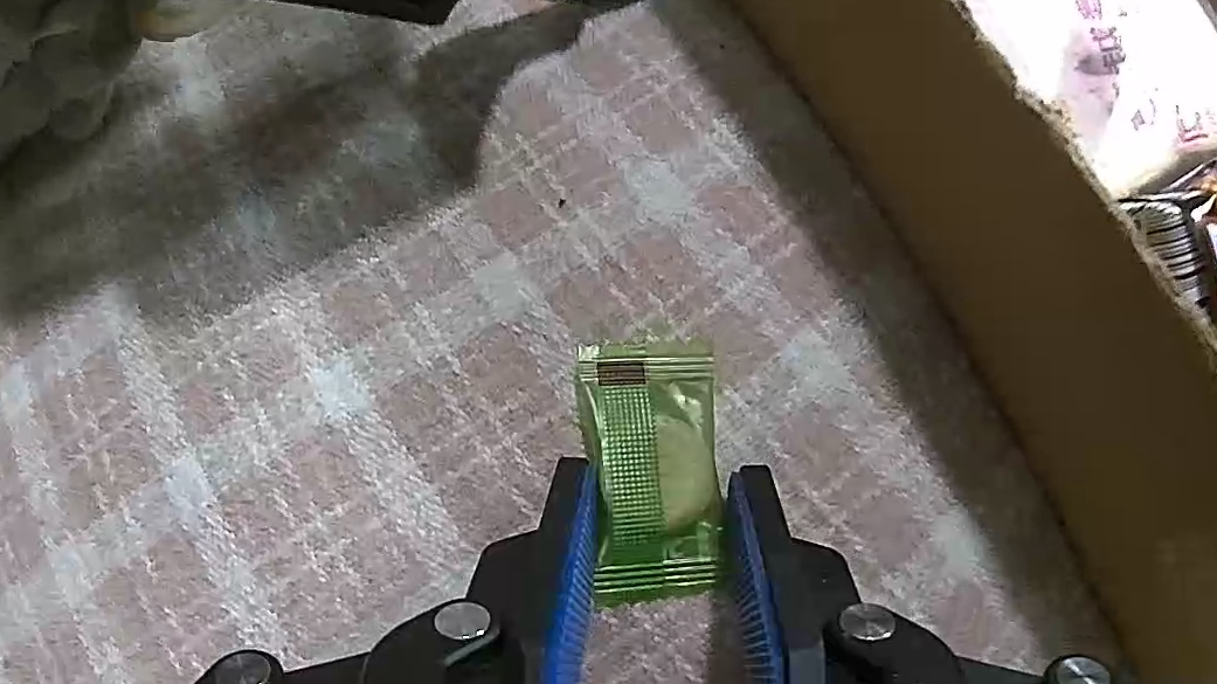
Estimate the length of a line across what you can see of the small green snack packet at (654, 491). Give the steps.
Real size ~ 4.9 cm
Edge pixels: (641, 339), (664, 596)
Size in the image = sqrt((664 - 641)**2 + (596 - 339)**2) = 258 px
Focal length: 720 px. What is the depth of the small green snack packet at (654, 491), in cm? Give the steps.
Distance from the camera = focal length * real size / size in the image = 720 * 4.9 / 258 = 13.7 cm
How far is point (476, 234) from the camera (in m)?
0.149
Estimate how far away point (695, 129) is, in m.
0.162
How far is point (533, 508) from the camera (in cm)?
12.7
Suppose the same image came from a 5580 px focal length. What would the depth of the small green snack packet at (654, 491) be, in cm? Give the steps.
Distance from the camera = focal length * real size / size in the image = 5580 * 4.9 / 258 = 106.0 cm
